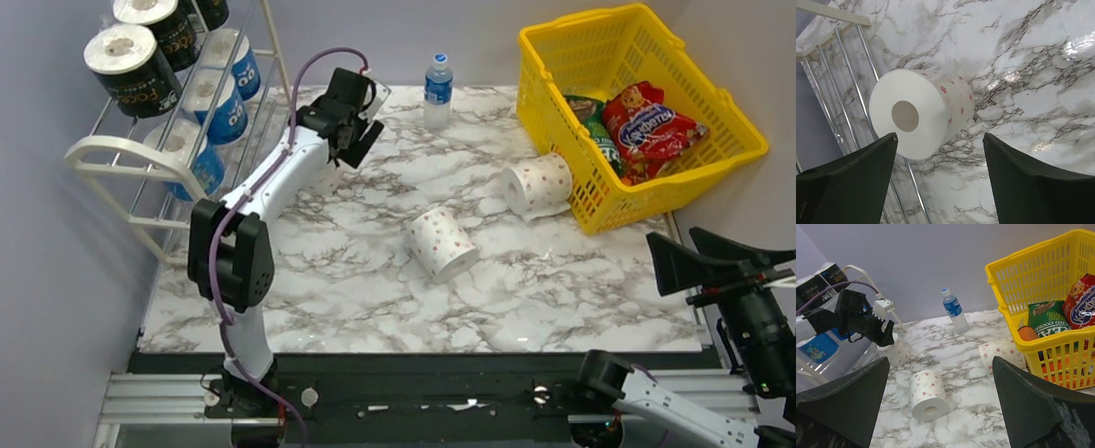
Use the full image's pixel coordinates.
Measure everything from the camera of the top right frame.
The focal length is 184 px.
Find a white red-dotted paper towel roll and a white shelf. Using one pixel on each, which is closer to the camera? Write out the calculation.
White red-dotted paper towel roll: at (920, 112), depth ~ 19.9 cm
White shelf: at (833, 13), depth ~ 27.8 cm
Compare the depths: 19.9 < 27.8
Closer to the camera: white red-dotted paper towel roll
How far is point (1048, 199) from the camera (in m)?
0.056
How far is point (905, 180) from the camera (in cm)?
39.2
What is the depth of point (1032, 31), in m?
0.243
